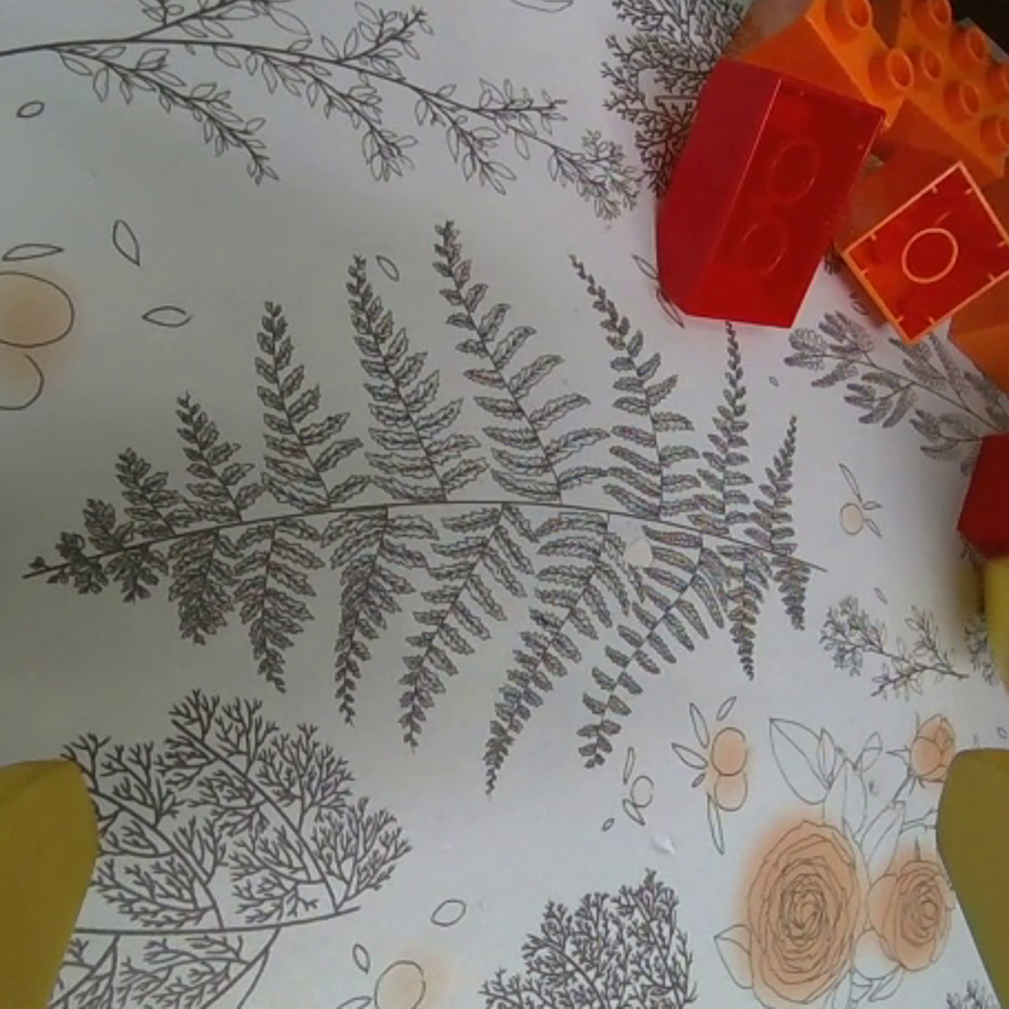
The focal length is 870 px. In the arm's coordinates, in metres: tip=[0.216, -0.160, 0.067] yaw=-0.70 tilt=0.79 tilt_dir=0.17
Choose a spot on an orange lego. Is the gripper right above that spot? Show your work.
Orange lego: at (808, 27)
Going straight down, the gripper lands at: (332, 726)
Offset right in the image ≈ 0.088 m
Offset up in the image ≈ 0.134 m
Image right, in the arm's axes = (cos(yaw), sin(yaw)) = (cos(-0.70), sin(-0.70)) = (0.765, -0.644)
Image up, in the arm's axes = (-sin(yaw), cos(yaw)) = (0.644, 0.765)
Move = offset right · image right + offset up · image up = 0.088 · (0.765, -0.644) + 0.134 · (0.644, 0.765) = (0.154, 0.046) m
New position = tip + move = (0.216, -0.160) + (0.154, 0.046) = (0.370, -0.114) m
Distance to move = √(0.154² + 0.046²) = 0.161 m
Lined up (within 0.02 m)? 0.161 ≥ 0.02, so no
